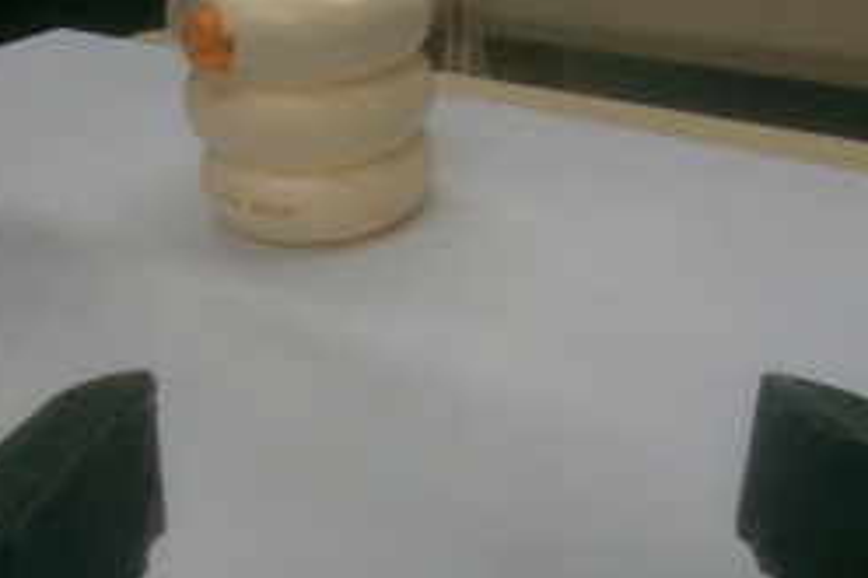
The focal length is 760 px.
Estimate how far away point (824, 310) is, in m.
0.27
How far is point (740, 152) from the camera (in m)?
0.38
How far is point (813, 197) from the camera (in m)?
0.34
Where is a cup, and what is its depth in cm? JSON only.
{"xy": [306, 99], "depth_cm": 27.7}
